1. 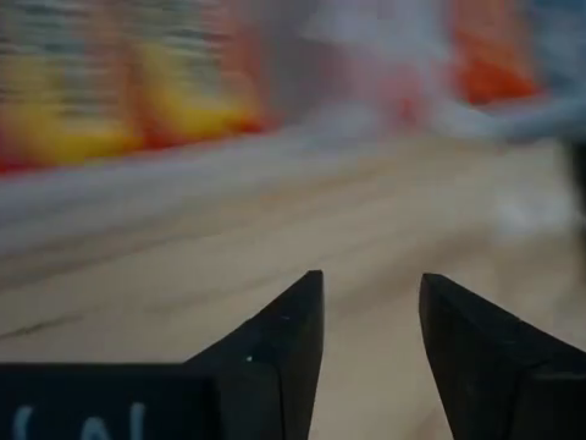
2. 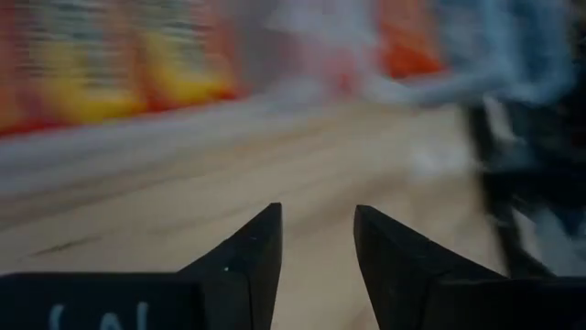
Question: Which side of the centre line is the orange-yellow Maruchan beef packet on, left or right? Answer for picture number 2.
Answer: left

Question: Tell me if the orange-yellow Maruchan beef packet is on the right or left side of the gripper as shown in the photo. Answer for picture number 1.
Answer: left

